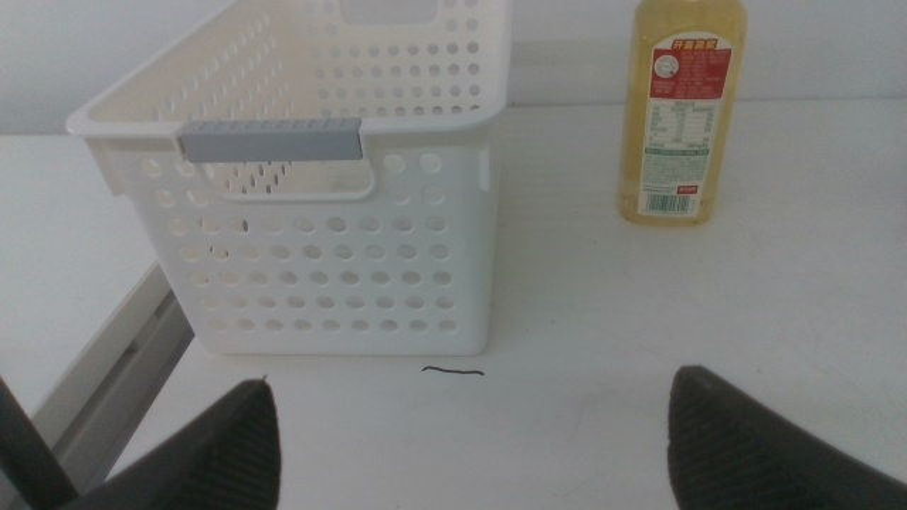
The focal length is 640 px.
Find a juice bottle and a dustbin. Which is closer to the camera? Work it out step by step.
Juice bottle: at (685, 115), depth ≈ 37.0 cm
Dustbin: at (306, 225), depth ≈ 28.6 cm
Depths: 28.6 < 37.0
Closer: dustbin
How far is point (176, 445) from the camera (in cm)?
9.1
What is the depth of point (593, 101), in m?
0.609
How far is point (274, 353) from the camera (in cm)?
34.8
